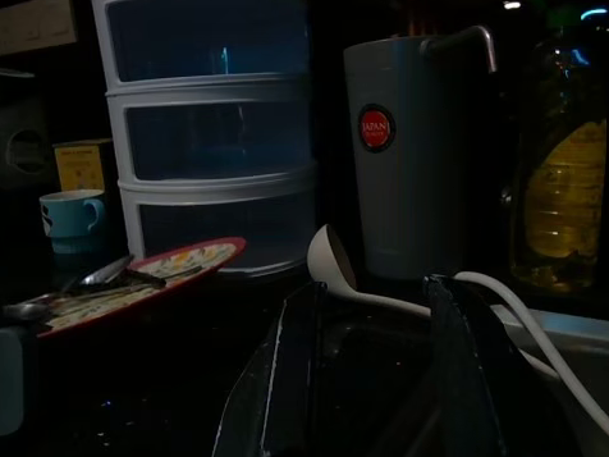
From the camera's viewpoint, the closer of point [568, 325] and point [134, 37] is point [568, 325].
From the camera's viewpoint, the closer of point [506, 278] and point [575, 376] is point [575, 376].
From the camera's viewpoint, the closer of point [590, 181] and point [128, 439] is point [128, 439].
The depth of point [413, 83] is 461 millimeters.
